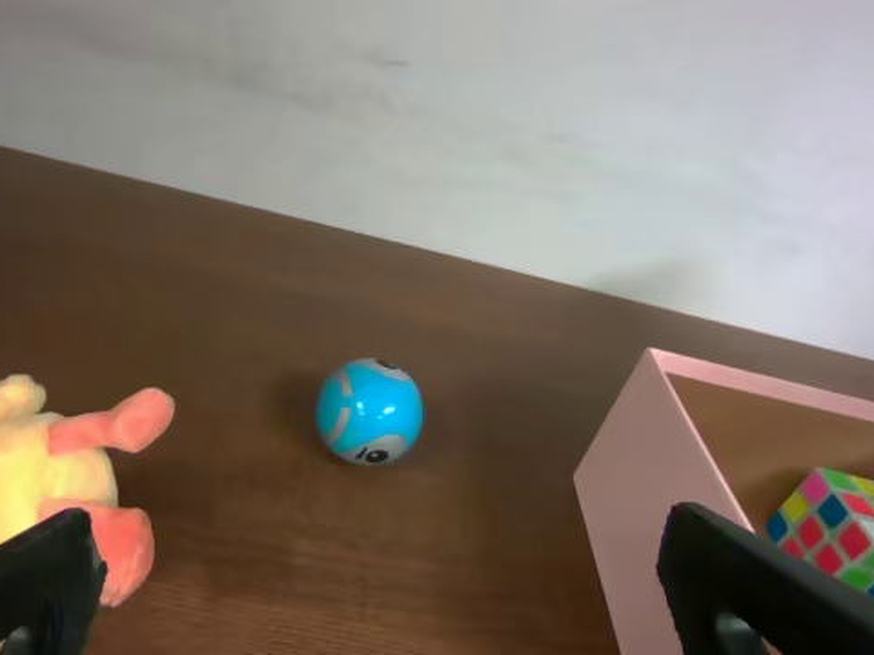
<question>After the colourful puzzle cube at (851,524) and the blue ball trade places, the blue ball ends up on which side of where it started in the image, right or left?
A. right
B. left</question>
<answer>A.</answer>
<question>Which direction, right or left, must x grow across the image so that the colourful puzzle cube at (851,524) gets a larger x than the blue ball?
A. left
B. right</question>
<answer>B.</answer>
